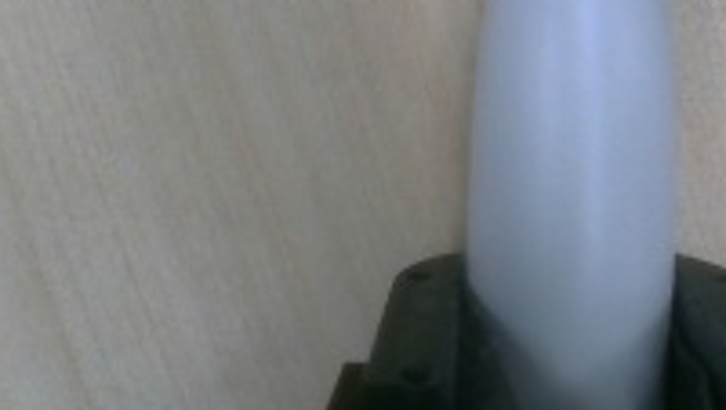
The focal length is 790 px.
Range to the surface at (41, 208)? 124 millimeters
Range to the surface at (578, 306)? 83 millimeters
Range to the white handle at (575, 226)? 82 millimeters
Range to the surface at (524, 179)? 84 millimeters
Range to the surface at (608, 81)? 81 millimeters
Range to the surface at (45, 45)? 121 millimeters
